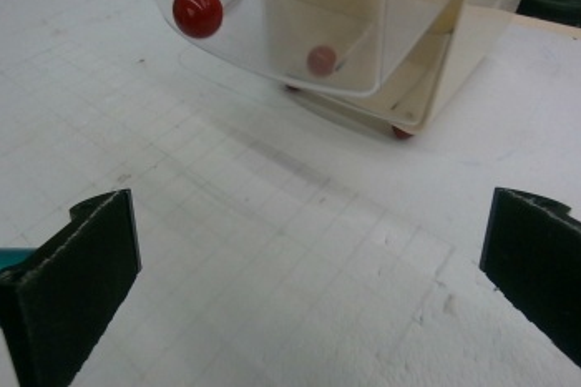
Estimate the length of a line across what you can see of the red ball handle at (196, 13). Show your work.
Physical size ≈ 1.7 cm
Endpoints: (173, 13), (223, 13)
Size in the image = 223 - 173 = 50 px
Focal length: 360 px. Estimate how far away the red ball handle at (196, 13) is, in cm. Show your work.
Distance from the camera = focal length * physical size / size in the image = 360 * 1.7 / 50 = 12.2 cm
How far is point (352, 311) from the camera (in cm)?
16.5
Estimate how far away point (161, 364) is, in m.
0.155
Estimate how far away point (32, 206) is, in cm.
21.8
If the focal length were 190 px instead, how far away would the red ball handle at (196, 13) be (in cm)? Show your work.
Distance from the camera = focal length * physical size / size in the image = 190 * 1.7 / 50 = 6.5 cm
